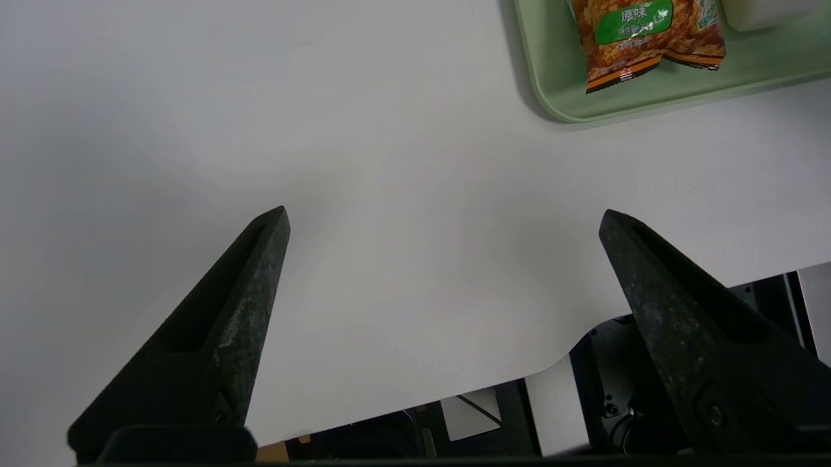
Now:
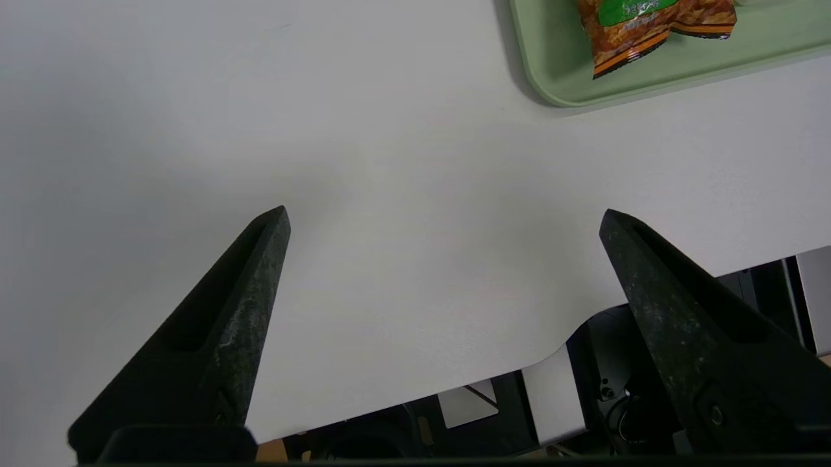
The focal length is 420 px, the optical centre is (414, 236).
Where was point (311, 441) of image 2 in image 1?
[314, 448]
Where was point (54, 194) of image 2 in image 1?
[76, 197]
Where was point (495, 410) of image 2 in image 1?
[497, 425]
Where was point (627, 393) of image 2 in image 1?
[631, 411]
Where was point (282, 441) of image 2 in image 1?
[284, 444]
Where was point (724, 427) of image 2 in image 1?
on the gripper
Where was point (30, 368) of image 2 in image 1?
[43, 366]
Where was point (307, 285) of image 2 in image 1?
[314, 290]
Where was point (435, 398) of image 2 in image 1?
[438, 406]
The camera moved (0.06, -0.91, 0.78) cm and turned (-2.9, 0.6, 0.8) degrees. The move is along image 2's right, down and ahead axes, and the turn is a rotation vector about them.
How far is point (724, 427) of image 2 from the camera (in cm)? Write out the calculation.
Same point in image 1: it moves with the camera, so can't triangulate
Estimated depth ≈ 7.7 cm
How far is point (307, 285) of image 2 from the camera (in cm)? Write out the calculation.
Same point in image 1: (314, 290)
Lens distortion: small
Without the rotation = (314, 290) rotated by (2.9, -0.6, -0.8) degrees = (310, 270)
Parallax in y = 270 − 285 = -15 px
Pixels from centre = 270 − 236 = 34 px
Depth = (focal length × move down − pixels from centre × move ahead) ÷ parallax = (420 × (-0.91) − 34 × 0.78) ÷ (-15) = (-382.2 − 26.52) ÷ (-15) = -408.72 ÷ (-15) = 27.2 cm
